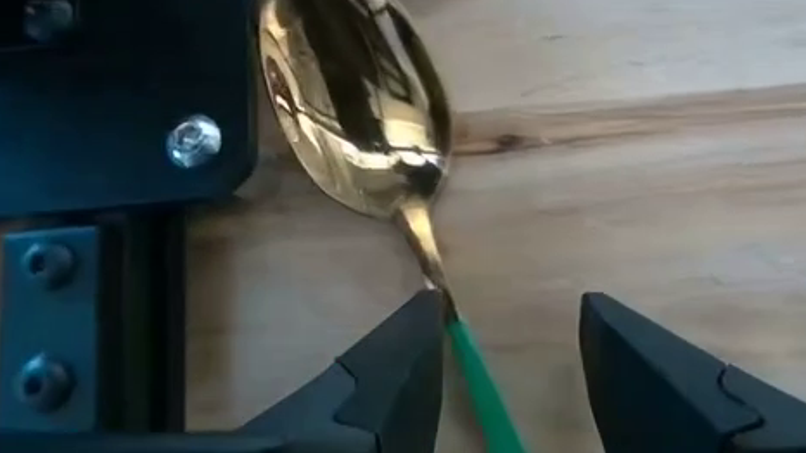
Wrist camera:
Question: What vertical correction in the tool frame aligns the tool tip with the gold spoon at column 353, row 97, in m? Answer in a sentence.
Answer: For the arm to point straight at the gold spoon at column 353, row 97, its up/down shift in the tool frame is 0.040 m up.

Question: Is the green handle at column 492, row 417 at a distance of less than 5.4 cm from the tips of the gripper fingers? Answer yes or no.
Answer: yes

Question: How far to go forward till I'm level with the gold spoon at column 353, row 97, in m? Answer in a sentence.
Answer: Only counting the approach direction, the gold spoon at column 353, row 97 is forward of the fingertip plane by 0.022 m.

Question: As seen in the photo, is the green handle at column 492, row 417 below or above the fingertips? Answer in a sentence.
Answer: The green handle at column 492, row 417 appears below the fingertips in the photo.

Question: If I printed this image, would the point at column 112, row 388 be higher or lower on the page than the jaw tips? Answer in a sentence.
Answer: The point at column 112, row 388 is lower in the image.

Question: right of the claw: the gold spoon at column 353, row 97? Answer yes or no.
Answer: no

